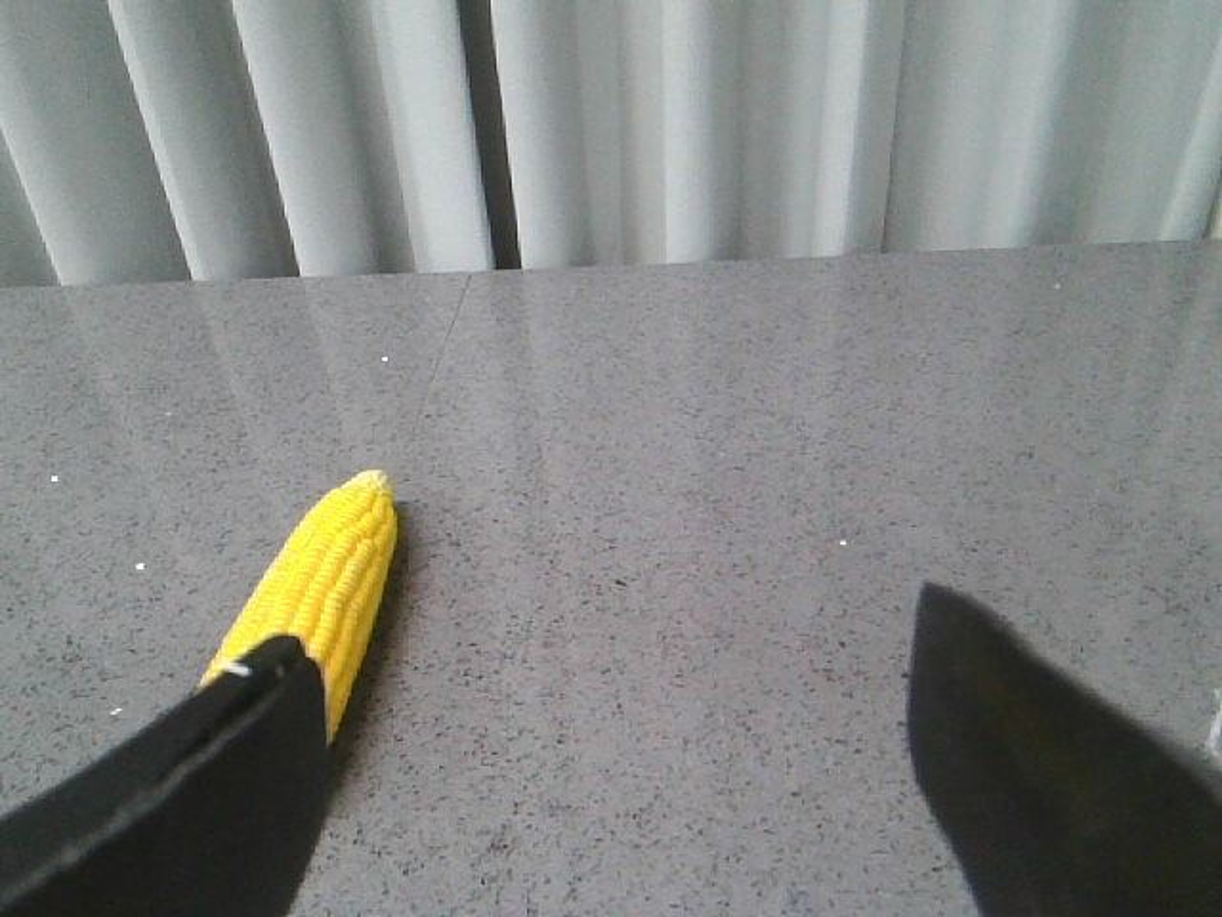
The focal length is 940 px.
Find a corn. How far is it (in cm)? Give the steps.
Location: (319, 591)
Edges: (270, 568), (375, 614)
Size in pixels = √((375 - 270)² + (614 - 568)²) = 115 px
Real size ≈ 4.6 cm
Distance = focal length · real size / size in pixels = 940 · 4.6 / 115 = 37.6 cm
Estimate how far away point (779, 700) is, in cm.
36.8
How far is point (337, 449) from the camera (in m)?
0.535
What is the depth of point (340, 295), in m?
0.714
